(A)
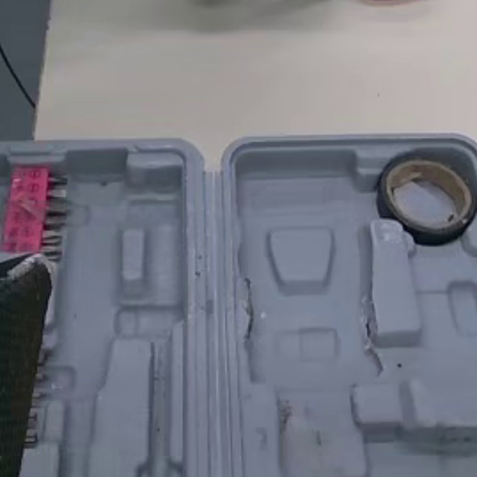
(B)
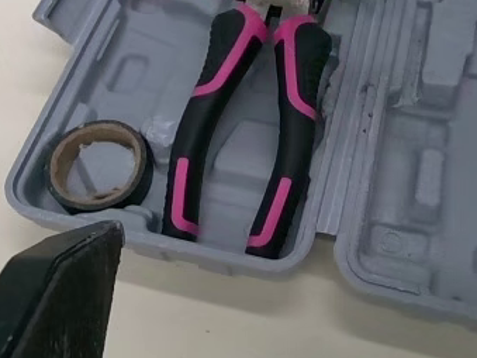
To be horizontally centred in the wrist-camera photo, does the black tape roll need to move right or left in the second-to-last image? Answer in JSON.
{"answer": "left"}
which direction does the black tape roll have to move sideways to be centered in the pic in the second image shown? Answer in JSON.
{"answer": "right"}
